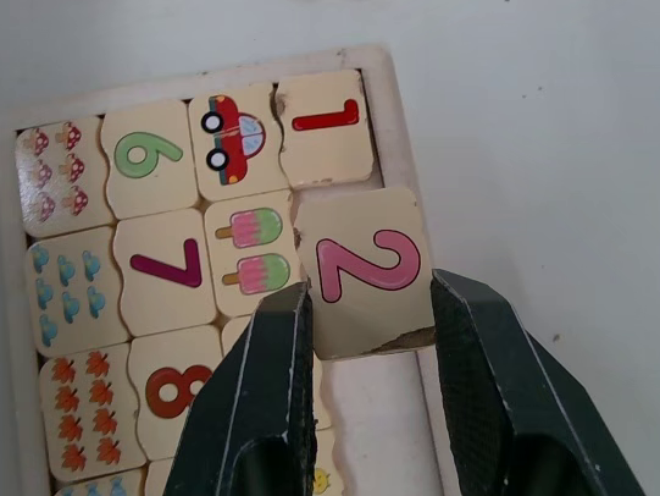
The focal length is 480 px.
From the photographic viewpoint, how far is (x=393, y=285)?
0.097 m

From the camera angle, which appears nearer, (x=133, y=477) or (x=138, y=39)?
(x=133, y=477)

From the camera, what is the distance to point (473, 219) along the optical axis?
0.495ft

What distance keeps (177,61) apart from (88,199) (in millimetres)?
54

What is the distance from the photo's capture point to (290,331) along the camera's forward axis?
0.077 metres

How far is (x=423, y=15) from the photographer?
0.529ft

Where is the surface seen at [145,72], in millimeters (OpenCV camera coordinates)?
(-61, -57, 158)

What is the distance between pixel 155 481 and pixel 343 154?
111 millimetres

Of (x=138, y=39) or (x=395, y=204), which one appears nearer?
(x=395, y=204)

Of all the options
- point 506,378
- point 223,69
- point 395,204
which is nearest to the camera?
point 506,378

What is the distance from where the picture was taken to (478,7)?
16.1cm

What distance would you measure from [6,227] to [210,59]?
3.33 inches

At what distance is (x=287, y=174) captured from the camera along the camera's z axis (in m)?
0.149

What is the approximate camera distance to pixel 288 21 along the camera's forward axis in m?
0.161

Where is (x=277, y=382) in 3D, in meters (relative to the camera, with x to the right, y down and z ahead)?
(-0.007, 0.019, 0.067)

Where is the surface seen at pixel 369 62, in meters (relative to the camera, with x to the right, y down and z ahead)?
(0.013, -0.060, 0.158)

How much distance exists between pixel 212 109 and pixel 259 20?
36mm

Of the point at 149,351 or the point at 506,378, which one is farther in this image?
the point at 149,351

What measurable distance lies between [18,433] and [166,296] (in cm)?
6.1

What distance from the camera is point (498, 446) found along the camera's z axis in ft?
0.207

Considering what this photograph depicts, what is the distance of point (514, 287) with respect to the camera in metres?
0.148

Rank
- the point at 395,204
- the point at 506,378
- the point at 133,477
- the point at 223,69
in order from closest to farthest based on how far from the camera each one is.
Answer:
the point at 506,378 → the point at 395,204 → the point at 133,477 → the point at 223,69

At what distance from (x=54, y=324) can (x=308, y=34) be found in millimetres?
122
